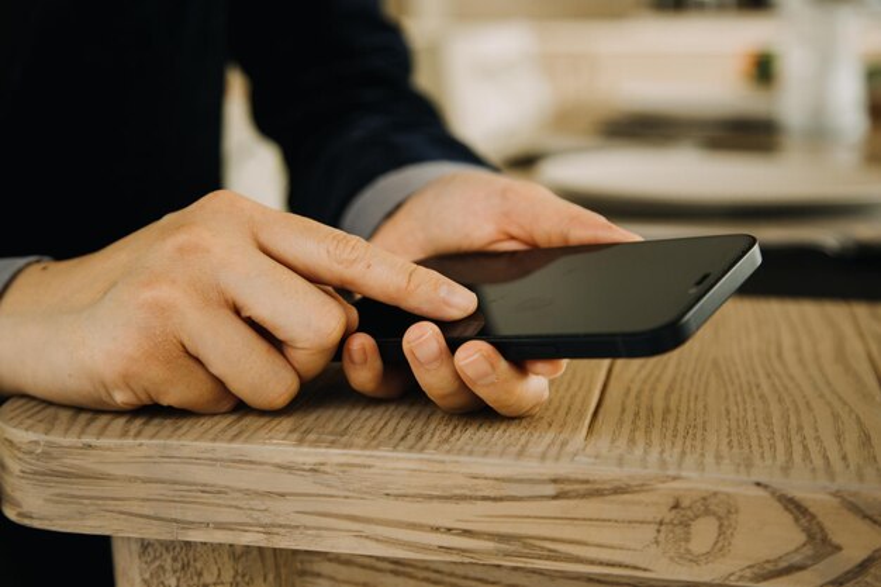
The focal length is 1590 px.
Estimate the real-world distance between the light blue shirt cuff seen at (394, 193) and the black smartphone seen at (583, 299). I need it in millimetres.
about 186 mm
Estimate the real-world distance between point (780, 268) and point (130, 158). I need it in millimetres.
about 332 mm
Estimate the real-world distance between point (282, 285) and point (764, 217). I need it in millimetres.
about 414 mm
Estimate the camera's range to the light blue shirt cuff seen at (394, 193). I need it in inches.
about 26.3 in
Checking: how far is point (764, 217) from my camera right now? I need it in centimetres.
about 84.5 cm
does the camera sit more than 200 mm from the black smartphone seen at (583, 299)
yep
